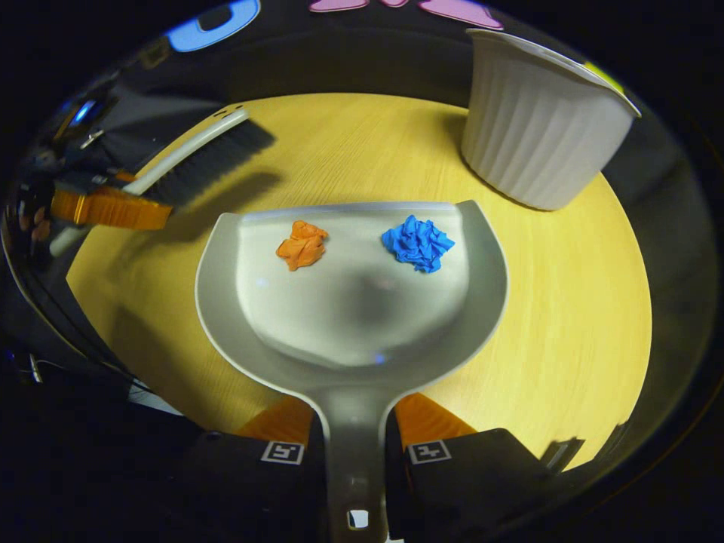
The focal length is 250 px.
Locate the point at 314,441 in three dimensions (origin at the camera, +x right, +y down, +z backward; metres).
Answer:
(-0.019, 0.080, -0.075)

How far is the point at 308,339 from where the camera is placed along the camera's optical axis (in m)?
0.156

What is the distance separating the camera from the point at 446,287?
6.51 inches

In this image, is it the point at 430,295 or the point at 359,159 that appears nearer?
the point at 430,295

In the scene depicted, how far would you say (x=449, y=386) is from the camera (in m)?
0.156

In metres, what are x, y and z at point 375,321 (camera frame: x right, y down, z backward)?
(0.010, 0.039, -0.161)

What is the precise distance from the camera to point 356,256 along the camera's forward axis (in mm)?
179

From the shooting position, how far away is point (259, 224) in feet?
0.605

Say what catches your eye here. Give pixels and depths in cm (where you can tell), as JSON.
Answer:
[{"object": "dustpan", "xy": [352, 302], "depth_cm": 16.8}, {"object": "ribbed white garbage bin", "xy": [537, 139]}, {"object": "table", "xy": [564, 316]}, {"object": "blue paper wad", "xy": [419, 240], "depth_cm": 16.9}, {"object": "broom", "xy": [194, 154]}, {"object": "orange paper wad", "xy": [302, 245], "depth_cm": 17.4}]

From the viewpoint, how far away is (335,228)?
0.183m

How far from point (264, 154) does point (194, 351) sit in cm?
30.5

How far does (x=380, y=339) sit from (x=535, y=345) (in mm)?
142

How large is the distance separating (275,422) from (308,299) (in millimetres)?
101

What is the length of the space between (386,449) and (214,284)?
15.5 centimetres

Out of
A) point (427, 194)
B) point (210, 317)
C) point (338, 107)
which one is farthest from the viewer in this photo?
point (338, 107)

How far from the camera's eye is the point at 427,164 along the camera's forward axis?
0.264 metres

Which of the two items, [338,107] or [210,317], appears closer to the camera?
[210,317]

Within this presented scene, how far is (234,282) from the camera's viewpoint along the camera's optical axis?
0.170m
